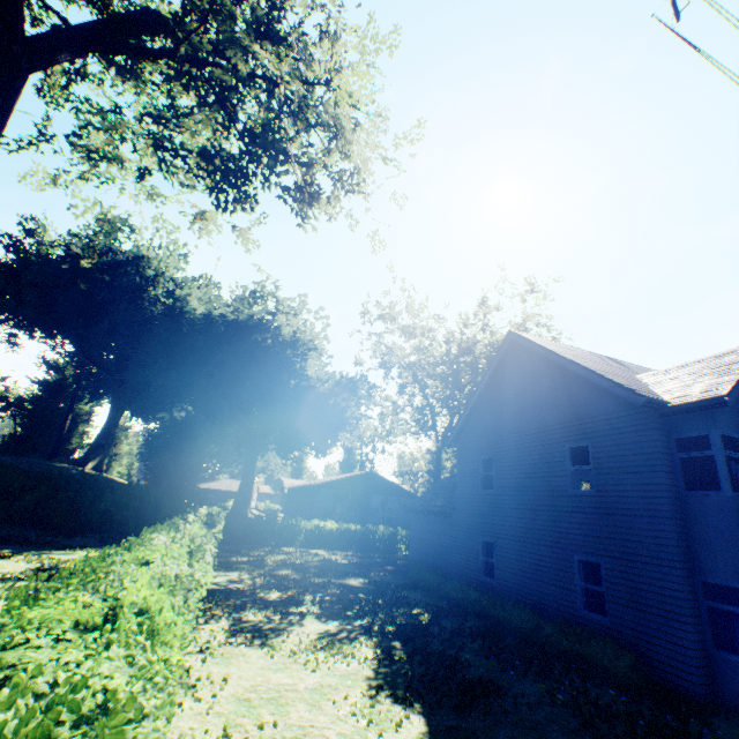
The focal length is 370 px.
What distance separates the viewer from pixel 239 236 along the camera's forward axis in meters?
9.61

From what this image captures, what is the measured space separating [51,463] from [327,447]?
27.2 meters

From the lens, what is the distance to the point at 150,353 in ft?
122

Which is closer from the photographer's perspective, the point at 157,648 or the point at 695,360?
the point at 157,648

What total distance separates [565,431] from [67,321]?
4566cm

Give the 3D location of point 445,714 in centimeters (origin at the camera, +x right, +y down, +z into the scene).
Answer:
(136, 619, 664)

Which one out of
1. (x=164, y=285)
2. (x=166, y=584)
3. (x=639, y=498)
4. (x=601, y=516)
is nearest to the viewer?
(x=166, y=584)

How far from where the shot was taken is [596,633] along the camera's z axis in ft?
35.0

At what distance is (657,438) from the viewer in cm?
1025

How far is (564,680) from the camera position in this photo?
28.4ft

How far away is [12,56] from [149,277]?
41.8 m

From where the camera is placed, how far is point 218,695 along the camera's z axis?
6.41 m

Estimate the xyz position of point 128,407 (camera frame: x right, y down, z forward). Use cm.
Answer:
(-2956, 461, 4538)

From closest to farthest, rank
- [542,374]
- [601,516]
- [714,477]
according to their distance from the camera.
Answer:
[714,477], [601,516], [542,374]

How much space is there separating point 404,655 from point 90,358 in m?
47.0

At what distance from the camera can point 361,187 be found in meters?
12.6

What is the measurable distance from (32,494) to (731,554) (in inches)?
1287

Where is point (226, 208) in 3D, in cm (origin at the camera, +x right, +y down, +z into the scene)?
(-345, -390, 894)

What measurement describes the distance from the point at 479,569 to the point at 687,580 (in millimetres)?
8233

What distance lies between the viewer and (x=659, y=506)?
32.1 ft

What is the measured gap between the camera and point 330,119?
7.32 metres

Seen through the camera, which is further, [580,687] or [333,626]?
[333,626]

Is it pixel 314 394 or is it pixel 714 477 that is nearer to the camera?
pixel 714 477
